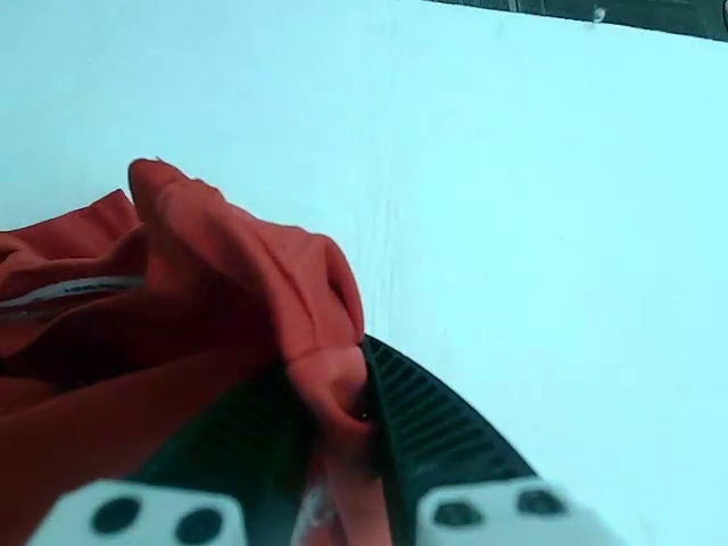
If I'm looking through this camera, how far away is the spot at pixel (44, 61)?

Approximately 28.3 centimeters.

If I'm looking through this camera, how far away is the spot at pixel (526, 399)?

Approximately 26.1 centimeters.

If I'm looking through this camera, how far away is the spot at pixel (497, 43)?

Approximately 33.8 centimeters.

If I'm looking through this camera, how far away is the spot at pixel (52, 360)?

Approximately 20.1 centimeters.

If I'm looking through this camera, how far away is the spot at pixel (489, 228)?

Approximately 29.1 centimeters.

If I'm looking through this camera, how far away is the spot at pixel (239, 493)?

Approximately 8.0 centimeters.

